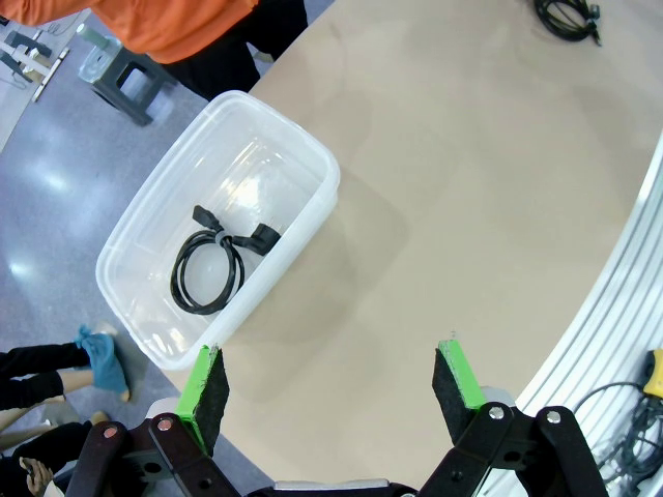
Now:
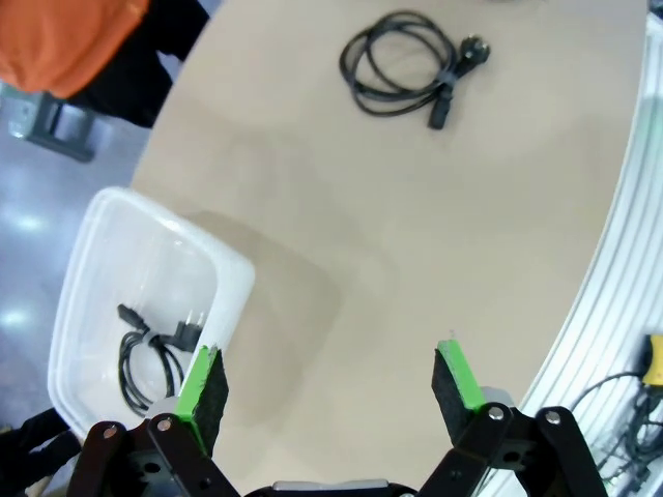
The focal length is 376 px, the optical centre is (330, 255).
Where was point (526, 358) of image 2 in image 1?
[554, 320]
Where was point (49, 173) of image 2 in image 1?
[101, 128]
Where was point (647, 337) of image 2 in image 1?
[650, 352]
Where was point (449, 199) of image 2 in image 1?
[507, 175]
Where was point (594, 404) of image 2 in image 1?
[596, 407]
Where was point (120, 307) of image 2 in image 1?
[197, 207]
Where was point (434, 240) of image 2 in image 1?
[492, 204]
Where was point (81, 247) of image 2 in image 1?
[189, 137]
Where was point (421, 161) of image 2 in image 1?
[490, 143]
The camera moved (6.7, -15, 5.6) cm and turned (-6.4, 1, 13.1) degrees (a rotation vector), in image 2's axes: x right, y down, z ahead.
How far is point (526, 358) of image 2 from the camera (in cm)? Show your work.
Match in image 1: (554, 320)
Lens distortion: too large to triangulate
Depth by eye ≈ 38.2 cm
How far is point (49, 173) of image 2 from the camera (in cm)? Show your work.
Match in image 1: (101, 128)
Lens distortion: too large to triangulate
Depth by eye ≈ 166.4 cm
